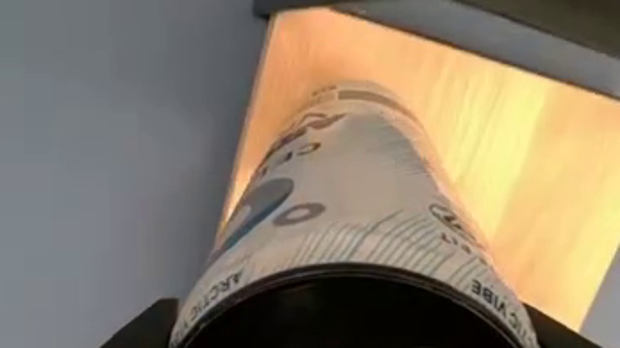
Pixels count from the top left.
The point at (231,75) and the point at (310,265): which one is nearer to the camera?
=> the point at (310,265)
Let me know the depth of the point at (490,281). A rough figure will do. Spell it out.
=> seventy-nine millimetres
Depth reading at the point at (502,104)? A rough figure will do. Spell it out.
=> two hundred fifty-five millimetres
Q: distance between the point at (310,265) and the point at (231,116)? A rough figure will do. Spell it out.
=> one hundred ninety-five millimetres
